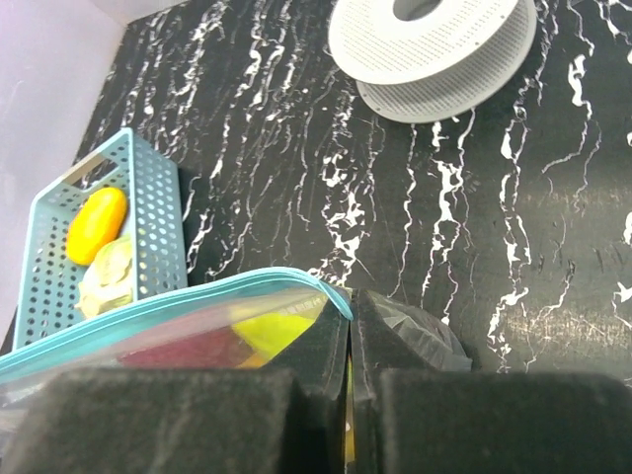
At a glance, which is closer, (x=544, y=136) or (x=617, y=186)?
(x=617, y=186)

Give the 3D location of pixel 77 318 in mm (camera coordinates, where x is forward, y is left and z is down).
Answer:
(602, 319, 110)

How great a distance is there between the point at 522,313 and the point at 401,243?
0.412ft

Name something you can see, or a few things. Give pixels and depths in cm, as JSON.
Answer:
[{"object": "pale-green cabbage", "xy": [107, 276], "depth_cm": 48.5}, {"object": "orange-yellow fruit", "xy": [96, 224], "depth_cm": 62.1}]

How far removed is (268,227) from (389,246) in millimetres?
158

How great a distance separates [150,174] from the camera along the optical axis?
0.567 meters

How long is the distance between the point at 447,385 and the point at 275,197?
48.4 cm

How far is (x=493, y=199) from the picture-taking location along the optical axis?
365 mm

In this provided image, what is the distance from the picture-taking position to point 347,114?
19.43 inches

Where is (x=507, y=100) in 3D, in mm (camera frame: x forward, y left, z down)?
(389, -181, -129)

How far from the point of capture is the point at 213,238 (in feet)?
1.785

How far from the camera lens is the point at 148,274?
18.67 inches

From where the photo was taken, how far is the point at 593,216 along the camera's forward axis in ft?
1.034

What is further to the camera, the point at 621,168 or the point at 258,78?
the point at 258,78

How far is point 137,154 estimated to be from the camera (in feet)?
1.836

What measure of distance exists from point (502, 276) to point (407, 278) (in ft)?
0.274

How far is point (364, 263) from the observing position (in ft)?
1.360

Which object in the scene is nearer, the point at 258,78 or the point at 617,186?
the point at 617,186
